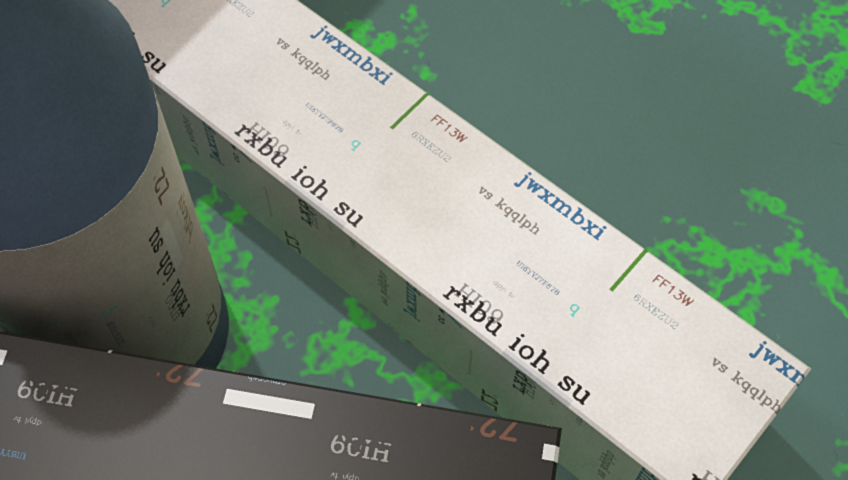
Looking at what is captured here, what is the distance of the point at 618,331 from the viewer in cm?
27.5

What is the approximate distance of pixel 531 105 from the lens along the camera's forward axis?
35.0cm

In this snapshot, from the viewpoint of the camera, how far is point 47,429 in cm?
22.1

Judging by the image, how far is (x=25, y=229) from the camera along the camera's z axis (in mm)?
213

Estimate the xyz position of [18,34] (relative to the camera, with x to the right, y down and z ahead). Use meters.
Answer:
(-0.065, -0.033, 0.190)

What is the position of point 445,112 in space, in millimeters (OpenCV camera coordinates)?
(5, -32, 303)

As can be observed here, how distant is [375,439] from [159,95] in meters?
0.13

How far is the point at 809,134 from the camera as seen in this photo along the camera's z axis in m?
0.35

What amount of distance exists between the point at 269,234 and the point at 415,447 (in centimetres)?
12.4

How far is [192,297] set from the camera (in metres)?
0.28

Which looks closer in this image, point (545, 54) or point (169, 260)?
point (169, 260)

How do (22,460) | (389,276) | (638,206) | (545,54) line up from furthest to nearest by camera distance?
(545,54), (638,206), (389,276), (22,460)

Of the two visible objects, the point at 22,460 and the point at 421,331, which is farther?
the point at 421,331

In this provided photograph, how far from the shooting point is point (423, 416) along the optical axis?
8.76 inches

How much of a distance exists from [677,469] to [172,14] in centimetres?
17.5

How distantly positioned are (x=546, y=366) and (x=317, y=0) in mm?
154

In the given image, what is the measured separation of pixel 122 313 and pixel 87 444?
4.0cm

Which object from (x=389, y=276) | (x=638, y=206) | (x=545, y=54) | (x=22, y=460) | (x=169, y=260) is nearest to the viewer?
(x=22, y=460)

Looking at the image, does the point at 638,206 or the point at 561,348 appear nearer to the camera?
the point at 561,348

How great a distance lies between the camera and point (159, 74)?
30.8 centimetres

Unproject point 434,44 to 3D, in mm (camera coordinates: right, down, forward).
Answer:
(3, -59, 361)

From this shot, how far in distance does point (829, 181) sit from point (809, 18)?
58 mm

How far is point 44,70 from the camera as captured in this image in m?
0.20
